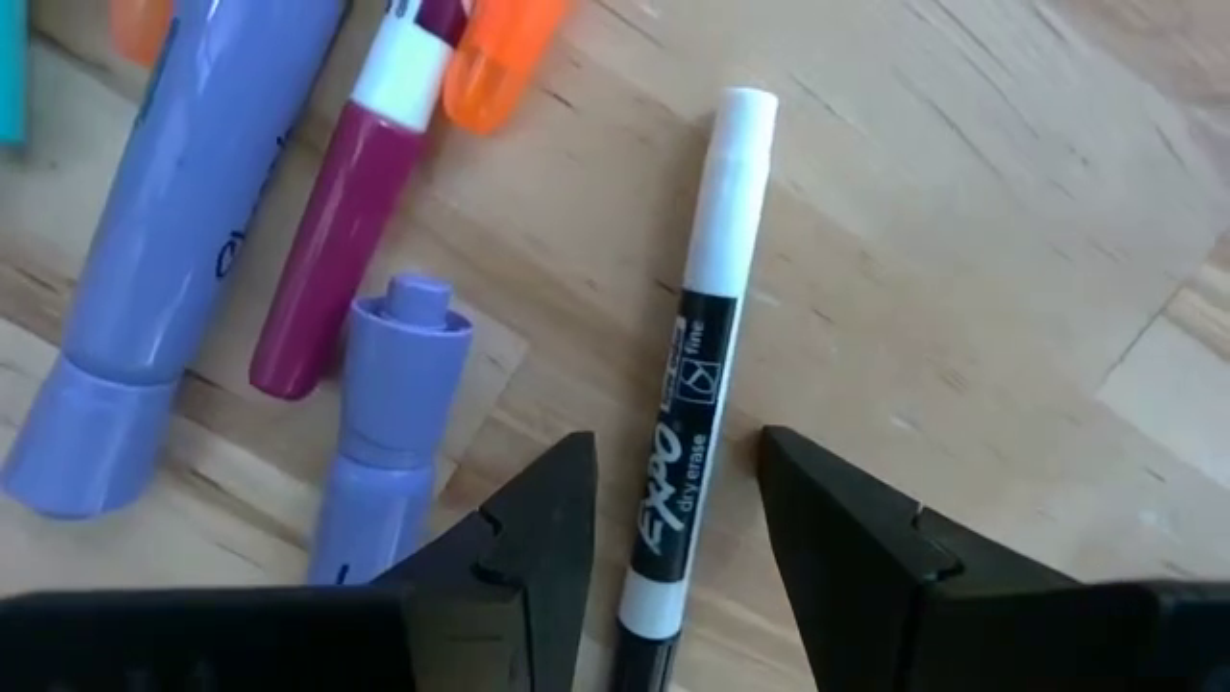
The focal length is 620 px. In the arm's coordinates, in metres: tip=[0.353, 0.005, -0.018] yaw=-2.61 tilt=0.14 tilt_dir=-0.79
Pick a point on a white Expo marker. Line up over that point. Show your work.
White Expo marker: pixel (696, 366)
Where the gripper would land: (685, 453)
Error right in the image ≈ 0.000 m
Error up in the image ≈ 0.020 m
Image right, in the arm's axes = (cos(yaw), sin(yaw)) = (cos(-2.61), sin(-2.61)) = (-0.862, -0.507)
Image up, in the arm's axes = (-sin(yaw), cos(yaw)) = (0.507, -0.862)
Move = error right × image right + error up × image up = 0.000 × (-0.862, -0.507) + 0.020 × (0.507, -0.862) = (0.010, -0.017) m
Target = tip + move = (0.353, 0.005) + (0.010, -0.017) = (0.363, -0.012) m
Distance to move = √(0.010² + (-0.017)²) = 0.01972 m
Lined up already (within 0.02 m)? 0.01972 < 0.02, so yes
